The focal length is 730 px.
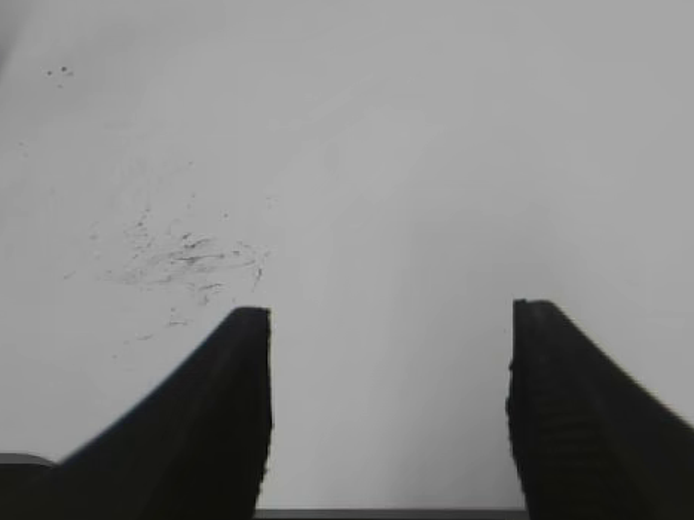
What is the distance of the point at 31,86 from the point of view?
490mm

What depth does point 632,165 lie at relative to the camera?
41.3cm

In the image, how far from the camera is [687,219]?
1.282ft

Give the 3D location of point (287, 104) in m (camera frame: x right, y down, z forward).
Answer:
(-0.038, -0.099, 0.463)

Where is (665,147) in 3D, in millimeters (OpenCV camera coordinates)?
(188, -66, 418)

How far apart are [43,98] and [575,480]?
0.473 m

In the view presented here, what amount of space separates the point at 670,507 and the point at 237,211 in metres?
0.370

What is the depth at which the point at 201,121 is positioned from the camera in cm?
46.2

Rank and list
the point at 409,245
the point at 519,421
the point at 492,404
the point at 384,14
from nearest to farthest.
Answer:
the point at 519,421 < the point at 492,404 < the point at 409,245 < the point at 384,14

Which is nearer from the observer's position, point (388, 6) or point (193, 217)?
point (193, 217)

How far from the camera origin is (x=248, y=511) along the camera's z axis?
10.9 centimetres

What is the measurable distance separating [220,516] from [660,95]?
426 millimetres

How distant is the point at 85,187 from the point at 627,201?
1.028 ft

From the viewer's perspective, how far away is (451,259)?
391 mm

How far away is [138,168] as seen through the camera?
445 millimetres

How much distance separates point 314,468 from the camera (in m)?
0.339

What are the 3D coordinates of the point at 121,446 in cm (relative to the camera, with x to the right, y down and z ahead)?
(-2.4, 2.0, 8.2)

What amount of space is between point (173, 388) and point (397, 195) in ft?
1.087

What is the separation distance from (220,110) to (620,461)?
1.384ft

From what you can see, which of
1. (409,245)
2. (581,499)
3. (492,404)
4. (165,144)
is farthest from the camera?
(165,144)

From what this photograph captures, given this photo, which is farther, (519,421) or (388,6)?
(388,6)

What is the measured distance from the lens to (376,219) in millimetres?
409

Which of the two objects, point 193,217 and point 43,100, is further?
point 43,100
